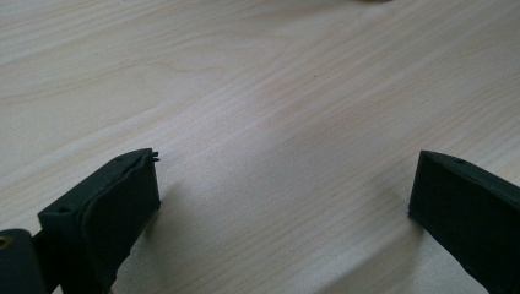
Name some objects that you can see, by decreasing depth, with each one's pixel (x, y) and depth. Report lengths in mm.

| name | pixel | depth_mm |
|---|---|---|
| dark object | [471, 211] | 73 |
| dark object | [87, 233] | 62 |

